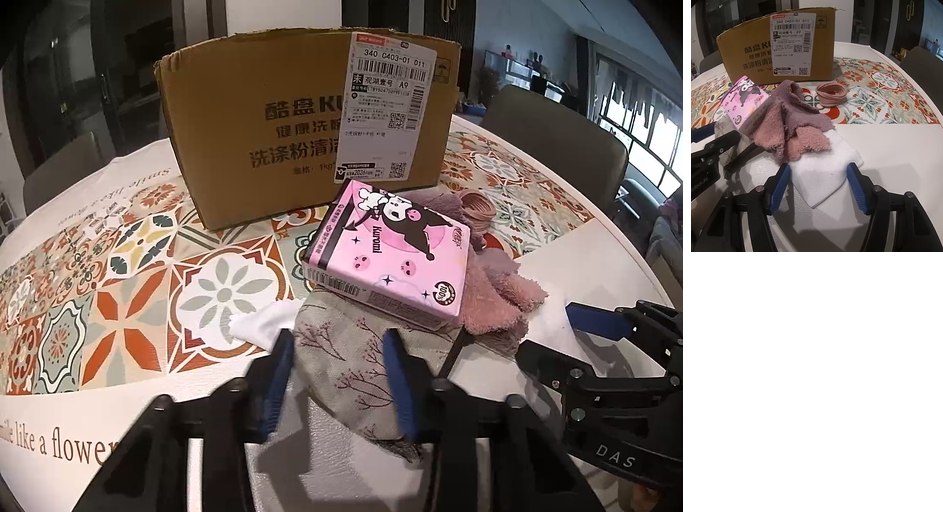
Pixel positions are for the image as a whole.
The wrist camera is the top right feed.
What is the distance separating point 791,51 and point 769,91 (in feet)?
0.291

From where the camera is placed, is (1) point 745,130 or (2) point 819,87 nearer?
(1) point 745,130

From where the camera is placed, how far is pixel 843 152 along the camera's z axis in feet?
0.412

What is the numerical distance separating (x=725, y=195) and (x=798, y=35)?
0.222 meters

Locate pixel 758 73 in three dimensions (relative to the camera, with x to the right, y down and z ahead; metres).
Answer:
(-0.118, -0.108, 0.205)

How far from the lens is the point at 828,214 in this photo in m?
0.091

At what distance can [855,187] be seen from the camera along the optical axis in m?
0.087

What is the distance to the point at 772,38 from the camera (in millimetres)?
152

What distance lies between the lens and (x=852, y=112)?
0.174 meters

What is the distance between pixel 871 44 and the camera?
248.0cm

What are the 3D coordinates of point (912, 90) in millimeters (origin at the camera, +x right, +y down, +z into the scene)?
(254, -99, 233)

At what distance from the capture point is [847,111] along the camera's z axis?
176 millimetres

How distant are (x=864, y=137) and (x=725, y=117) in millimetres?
195

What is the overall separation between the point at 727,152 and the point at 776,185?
94 millimetres

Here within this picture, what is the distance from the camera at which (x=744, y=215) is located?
8.4cm

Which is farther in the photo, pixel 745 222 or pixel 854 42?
pixel 854 42

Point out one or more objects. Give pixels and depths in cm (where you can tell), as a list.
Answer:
- white folded cloth (826, 174): 11.3 cm
- coiled pink band (831, 94)
- pink-and-mauve towel (795, 126): 13.1 cm
- cardboard box (777, 48): 16.9 cm

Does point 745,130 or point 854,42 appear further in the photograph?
point 854,42
